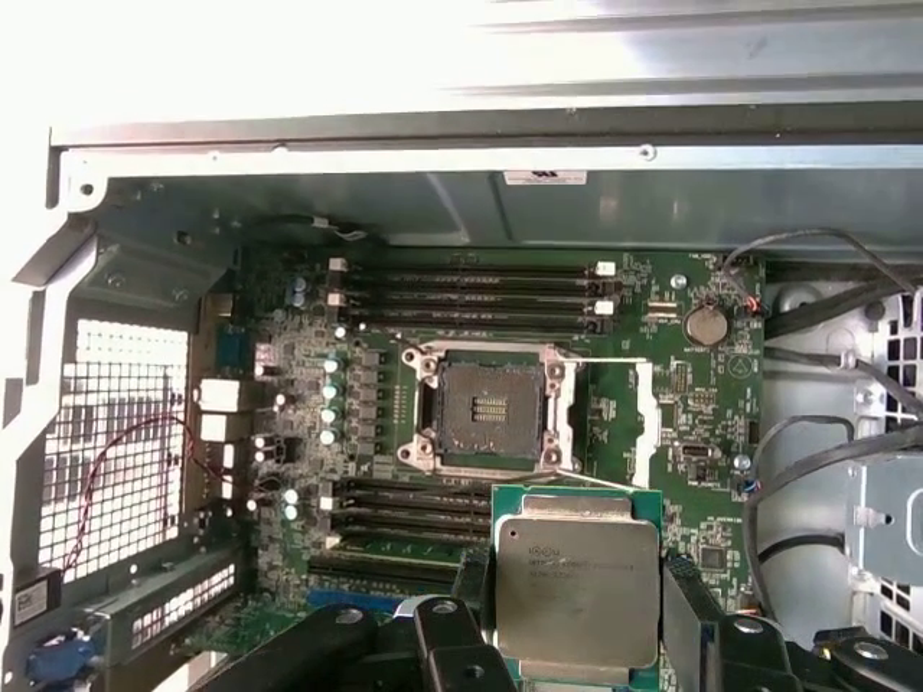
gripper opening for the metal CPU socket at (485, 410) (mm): 84
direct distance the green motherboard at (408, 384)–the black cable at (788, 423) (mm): 197
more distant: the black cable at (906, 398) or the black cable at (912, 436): black cable at (906, 398)
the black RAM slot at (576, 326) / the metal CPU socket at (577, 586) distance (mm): 179
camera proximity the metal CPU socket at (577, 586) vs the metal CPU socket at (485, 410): metal CPU socket at (577, 586)
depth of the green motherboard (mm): 326
